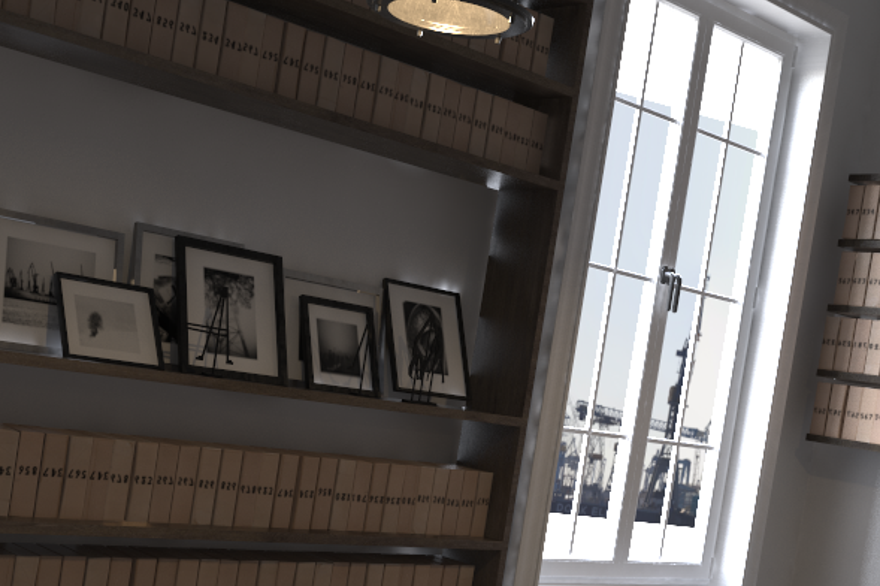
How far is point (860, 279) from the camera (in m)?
5.470
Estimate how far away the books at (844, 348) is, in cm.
553.2
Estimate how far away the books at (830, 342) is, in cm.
557.9
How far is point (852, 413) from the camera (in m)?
5.442
